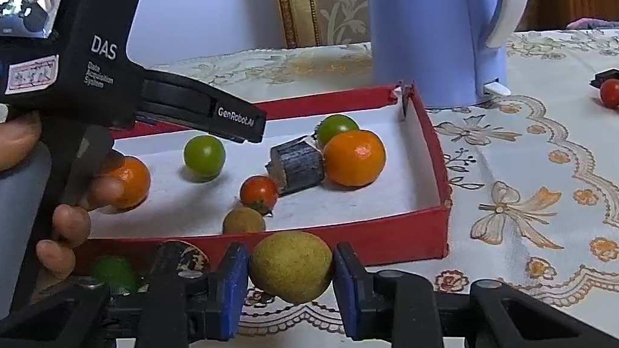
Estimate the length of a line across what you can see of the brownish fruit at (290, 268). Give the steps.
Physical size ≈ 2.2 cm
Opposite edges: (290, 231), (290, 303)
Apparent size = 303 - 231 = 72 px
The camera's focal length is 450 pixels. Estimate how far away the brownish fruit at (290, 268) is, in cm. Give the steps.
Depth = focal length · physical size / apparent size = 450 · 2.2 / 72 = 13.8 cm
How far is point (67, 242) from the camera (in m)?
0.183
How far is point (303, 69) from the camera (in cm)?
60.8
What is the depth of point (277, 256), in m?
0.130
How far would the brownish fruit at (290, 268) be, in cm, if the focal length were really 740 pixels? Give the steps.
Depth = focal length · physical size / apparent size = 740 · 2.2 / 72 = 22.6 cm
